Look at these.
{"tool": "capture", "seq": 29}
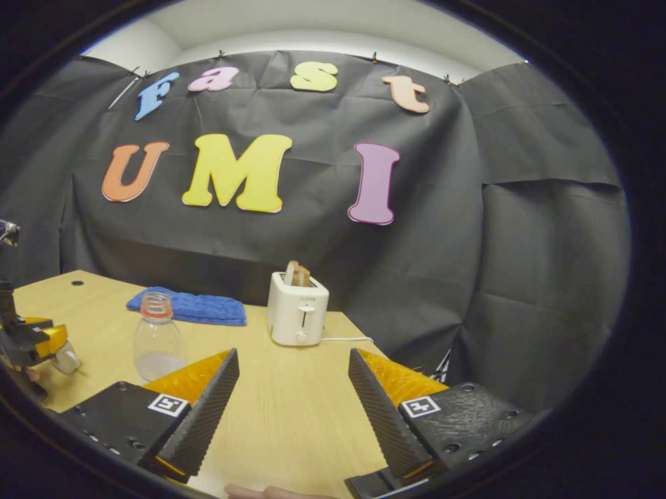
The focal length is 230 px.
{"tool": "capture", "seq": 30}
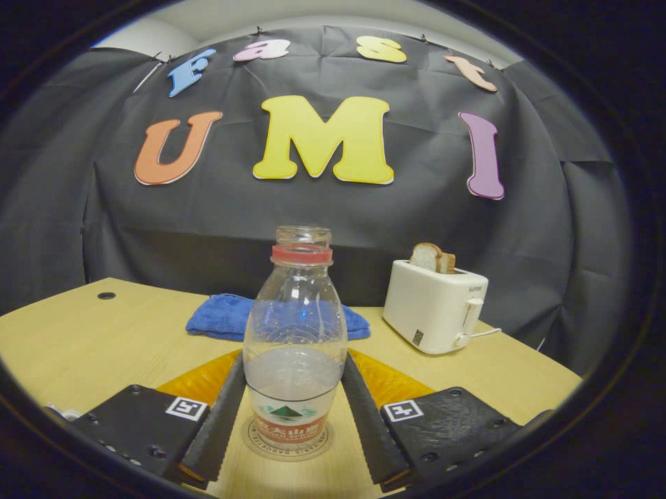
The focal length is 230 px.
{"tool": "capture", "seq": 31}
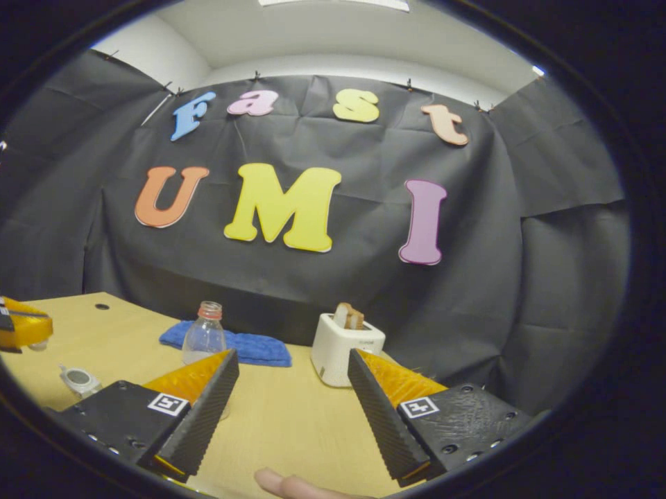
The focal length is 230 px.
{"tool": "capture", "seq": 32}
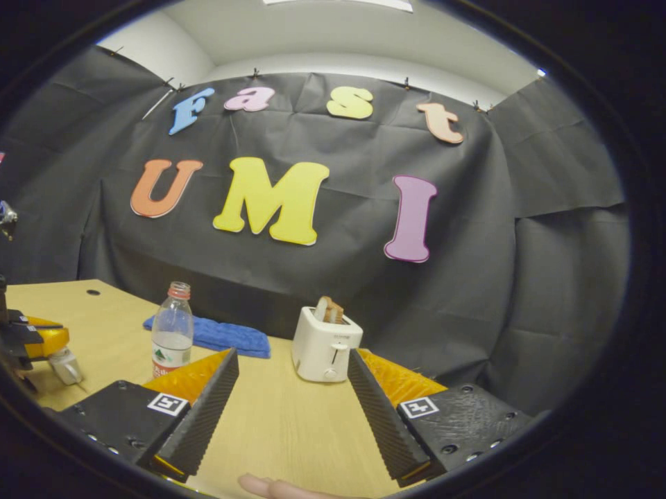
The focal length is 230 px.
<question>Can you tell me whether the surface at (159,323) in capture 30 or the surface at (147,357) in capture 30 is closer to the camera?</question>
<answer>The surface at (147,357) in capture 30 sits closer.</answer>
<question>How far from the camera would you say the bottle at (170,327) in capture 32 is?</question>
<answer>Roughly 22 centimetres from the viewpoint.</answer>
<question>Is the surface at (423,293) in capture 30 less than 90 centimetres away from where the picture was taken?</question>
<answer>Yep</answer>
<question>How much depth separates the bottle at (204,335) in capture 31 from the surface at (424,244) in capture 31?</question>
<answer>Approximately 43 centimetres.</answer>
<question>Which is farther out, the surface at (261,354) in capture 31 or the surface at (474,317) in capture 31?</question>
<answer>The surface at (474,317) in capture 31, it's more distant.</answer>
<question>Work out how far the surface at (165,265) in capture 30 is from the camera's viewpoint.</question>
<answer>Depth: 52 centimetres.</answer>
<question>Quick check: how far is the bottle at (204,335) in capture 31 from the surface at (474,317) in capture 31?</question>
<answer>The distance is about 76 centimetres.</answer>
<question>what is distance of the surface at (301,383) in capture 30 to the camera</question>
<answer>I'd estimate 10 centimetres.</answer>
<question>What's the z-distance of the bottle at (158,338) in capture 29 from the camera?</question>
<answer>Roughly 14 centimetres.</answer>
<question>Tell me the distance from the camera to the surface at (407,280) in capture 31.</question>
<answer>Depth: 68 centimetres.</answer>
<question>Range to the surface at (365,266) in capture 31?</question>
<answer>It's about 68 centimetres away.</answer>
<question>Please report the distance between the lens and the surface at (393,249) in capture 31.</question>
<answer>Roughly 67 centimetres from the viewpoint.</answer>
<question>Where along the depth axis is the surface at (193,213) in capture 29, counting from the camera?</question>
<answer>Somewhere near 64 centimetres.</answer>
